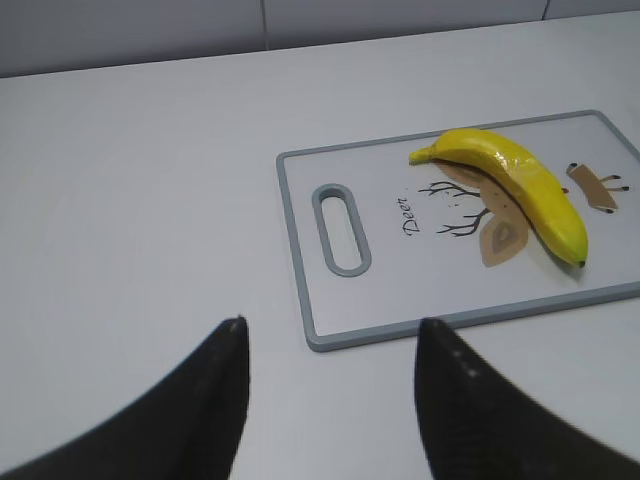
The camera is 34.4cm above the table.
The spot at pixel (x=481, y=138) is 3.5cm above the table.
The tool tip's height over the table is 23.2cm.
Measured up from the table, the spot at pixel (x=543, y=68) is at 0.0cm.
